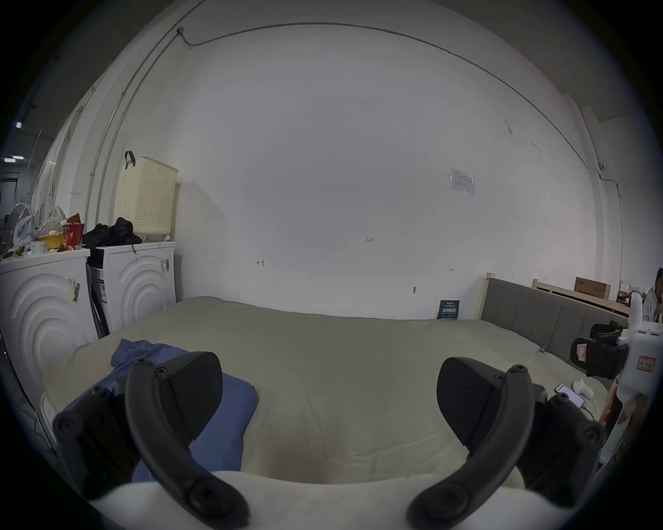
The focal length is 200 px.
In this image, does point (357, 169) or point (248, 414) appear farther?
point (357, 169)

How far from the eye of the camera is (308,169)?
1.097 m

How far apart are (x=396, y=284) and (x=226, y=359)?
39.80 inches

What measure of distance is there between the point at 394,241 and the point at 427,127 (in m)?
0.908

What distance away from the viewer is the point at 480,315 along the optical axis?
1.156m

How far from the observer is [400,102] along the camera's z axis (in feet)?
3.444

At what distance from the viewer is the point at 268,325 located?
0.881 meters

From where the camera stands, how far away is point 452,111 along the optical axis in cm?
105.6

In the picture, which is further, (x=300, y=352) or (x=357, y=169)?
(x=357, y=169)

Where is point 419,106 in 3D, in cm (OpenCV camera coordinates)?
(65.2, -119.9, 105.3)

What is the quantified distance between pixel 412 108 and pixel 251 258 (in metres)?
1.556

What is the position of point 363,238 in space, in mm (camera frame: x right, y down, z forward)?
(188, -164, 1150)

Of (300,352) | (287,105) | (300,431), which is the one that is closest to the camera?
(300,431)

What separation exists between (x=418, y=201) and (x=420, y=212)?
7.2 cm

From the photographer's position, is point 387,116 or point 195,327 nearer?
point 195,327

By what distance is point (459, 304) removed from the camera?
3.986ft

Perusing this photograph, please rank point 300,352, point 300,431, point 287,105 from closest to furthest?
point 300,431
point 300,352
point 287,105

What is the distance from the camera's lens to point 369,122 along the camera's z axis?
1.069 m

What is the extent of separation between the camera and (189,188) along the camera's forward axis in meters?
1.077

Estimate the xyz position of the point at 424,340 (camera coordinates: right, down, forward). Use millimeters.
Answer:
(448, 364, 840)

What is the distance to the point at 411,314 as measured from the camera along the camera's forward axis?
120.9 centimetres

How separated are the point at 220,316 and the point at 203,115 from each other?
150.4 centimetres

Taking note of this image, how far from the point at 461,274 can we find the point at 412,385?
99.7cm
